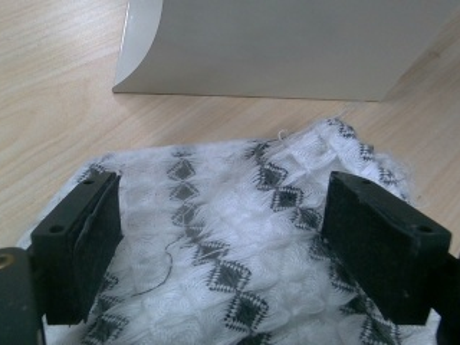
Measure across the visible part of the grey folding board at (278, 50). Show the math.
True span ≈ 14.7 cm
Opposite edges: (121, 50), (424, 50)
Span in pixels = 424 - 121 = 303 px
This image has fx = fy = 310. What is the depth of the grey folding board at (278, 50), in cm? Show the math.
Distance from the camera = focal length × true span / span in pixels = 310 × 14.7 / 303 = 15.0 cm
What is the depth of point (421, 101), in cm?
16.7
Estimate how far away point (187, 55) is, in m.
0.145
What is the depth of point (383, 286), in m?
0.074
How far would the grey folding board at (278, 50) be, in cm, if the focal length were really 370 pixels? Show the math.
Distance from the camera = focal length × true span / span in pixels = 370 × 14.7 / 303 = 18.0 cm
